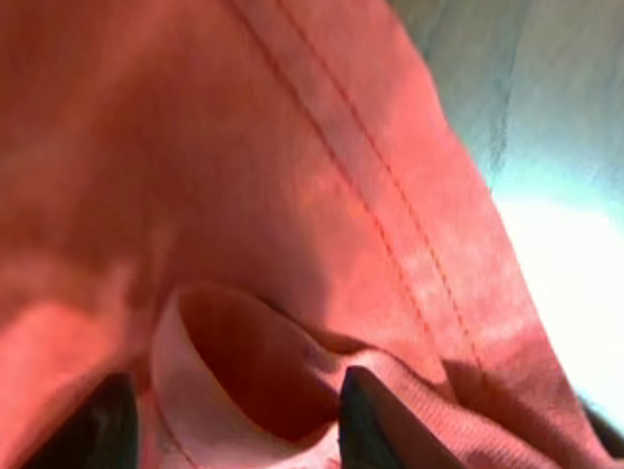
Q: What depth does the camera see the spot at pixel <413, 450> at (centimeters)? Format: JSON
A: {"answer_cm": 7.1}
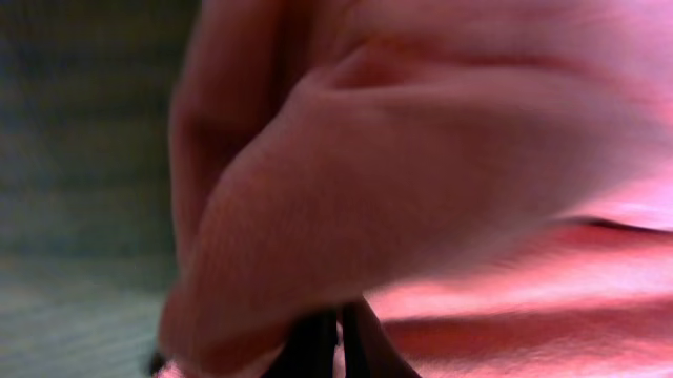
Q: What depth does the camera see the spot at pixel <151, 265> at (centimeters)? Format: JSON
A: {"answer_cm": 8.5}
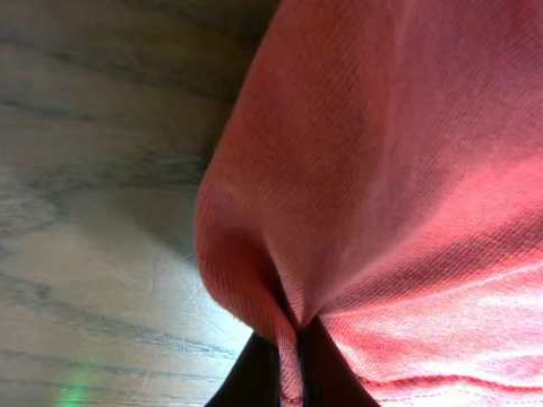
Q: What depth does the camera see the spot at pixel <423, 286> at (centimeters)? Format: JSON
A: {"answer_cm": 8.7}
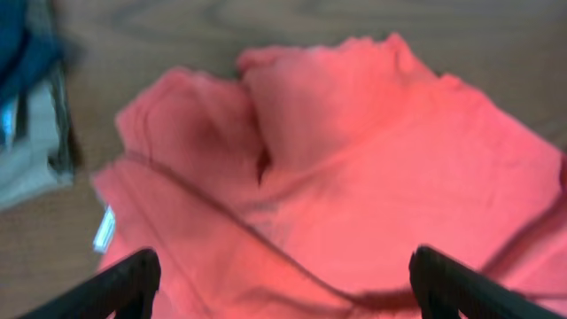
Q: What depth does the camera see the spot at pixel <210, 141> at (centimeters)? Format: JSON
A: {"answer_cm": 25.1}
